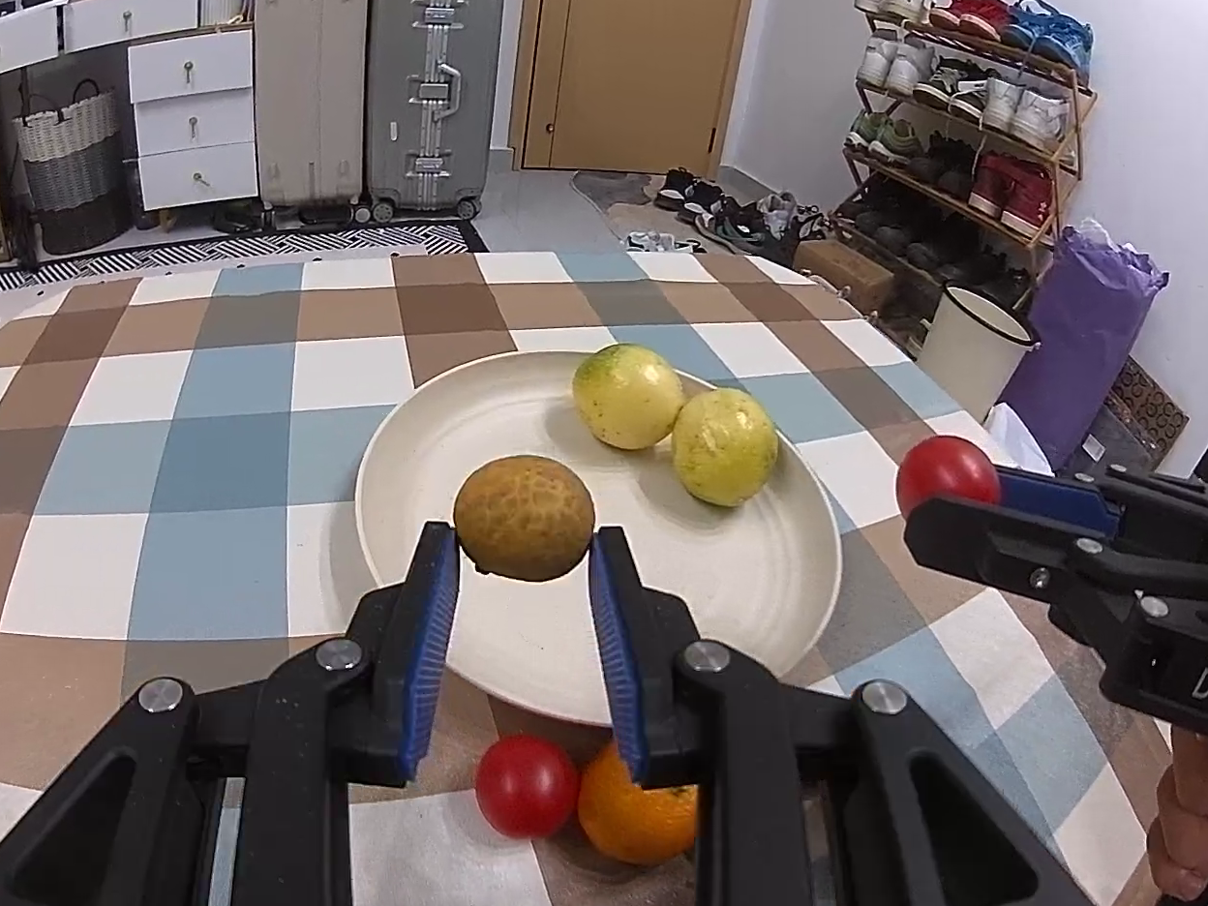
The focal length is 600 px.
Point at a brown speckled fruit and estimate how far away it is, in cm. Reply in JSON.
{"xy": [526, 517], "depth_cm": 12.8}
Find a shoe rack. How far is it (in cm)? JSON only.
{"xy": [966, 110], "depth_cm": 124.4}
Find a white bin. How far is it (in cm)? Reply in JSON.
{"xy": [976, 347], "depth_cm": 116.4}
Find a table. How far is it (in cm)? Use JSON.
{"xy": [153, 459], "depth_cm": 29.2}
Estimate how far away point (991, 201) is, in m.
1.279
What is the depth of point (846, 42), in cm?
212.5
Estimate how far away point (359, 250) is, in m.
1.779
